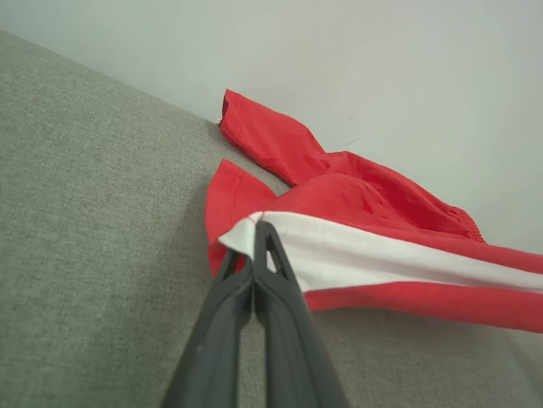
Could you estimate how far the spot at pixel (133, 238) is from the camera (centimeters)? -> 13 centimeters
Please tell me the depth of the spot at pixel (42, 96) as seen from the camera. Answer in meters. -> 0.17 meters
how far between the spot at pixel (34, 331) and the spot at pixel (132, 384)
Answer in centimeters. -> 3 centimeters
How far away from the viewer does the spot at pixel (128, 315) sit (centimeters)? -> 11 centimeters
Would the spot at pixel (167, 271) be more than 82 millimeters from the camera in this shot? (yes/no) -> Yes
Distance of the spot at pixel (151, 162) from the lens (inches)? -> 7 inches
